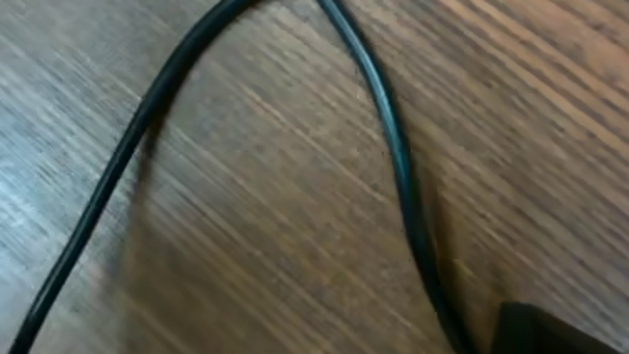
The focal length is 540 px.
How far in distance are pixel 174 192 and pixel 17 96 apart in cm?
4.1

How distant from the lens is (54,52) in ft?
0.35

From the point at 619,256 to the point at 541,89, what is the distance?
0.03 meters

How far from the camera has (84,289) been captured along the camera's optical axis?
0.11 meters

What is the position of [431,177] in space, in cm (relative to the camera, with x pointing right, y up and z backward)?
(2.1, 0.0, -10.3)

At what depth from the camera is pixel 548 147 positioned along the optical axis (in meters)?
0.10

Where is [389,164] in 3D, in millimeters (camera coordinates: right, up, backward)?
(14, 3, -103)

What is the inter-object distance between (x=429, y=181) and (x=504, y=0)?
0.04 meters

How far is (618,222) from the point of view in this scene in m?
0.10

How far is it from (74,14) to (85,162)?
0.03 metres

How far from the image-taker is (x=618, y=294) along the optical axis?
10.3 cm

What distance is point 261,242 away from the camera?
0.353 ft

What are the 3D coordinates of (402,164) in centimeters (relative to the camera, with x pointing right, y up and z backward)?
(1.6, 0.2, -10.0)

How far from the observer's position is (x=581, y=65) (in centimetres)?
9.9

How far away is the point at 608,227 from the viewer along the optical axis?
0.10 m

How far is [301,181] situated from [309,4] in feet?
0.11

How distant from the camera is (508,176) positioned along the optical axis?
102 mm

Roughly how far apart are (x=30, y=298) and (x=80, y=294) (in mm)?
12
